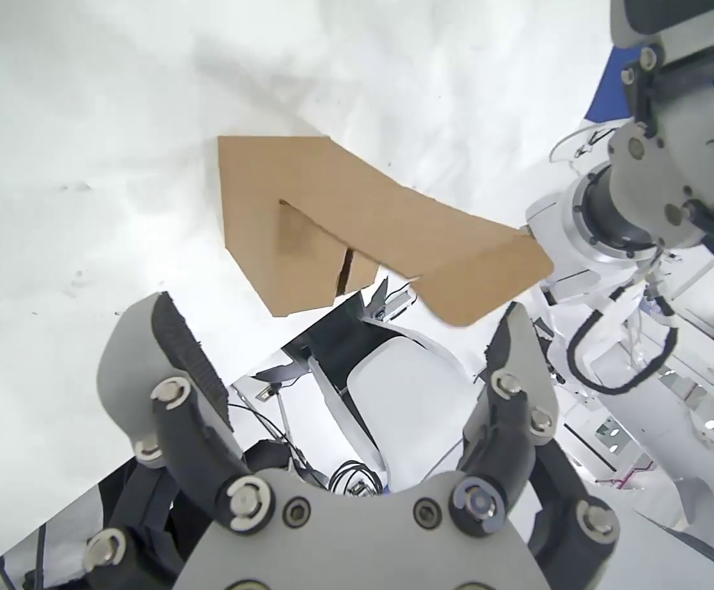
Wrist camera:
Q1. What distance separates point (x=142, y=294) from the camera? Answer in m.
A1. around 0.213 metres

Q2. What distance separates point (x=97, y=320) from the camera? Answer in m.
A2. around 0.204 metres

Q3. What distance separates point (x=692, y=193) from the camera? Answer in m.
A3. around 0.126 metres

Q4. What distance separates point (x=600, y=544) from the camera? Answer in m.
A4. around 0.058 metres

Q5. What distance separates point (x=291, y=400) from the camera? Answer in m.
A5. around 2.361 metres

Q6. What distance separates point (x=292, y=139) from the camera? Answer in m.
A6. around 0.208 metres

